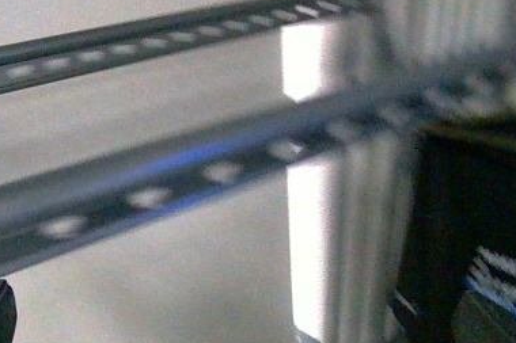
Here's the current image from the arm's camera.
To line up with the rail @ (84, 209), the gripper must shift left.
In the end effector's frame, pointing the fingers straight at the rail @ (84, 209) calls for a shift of 3 inches to the left and 4 inches down.
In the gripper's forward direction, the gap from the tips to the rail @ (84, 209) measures 8 inches.
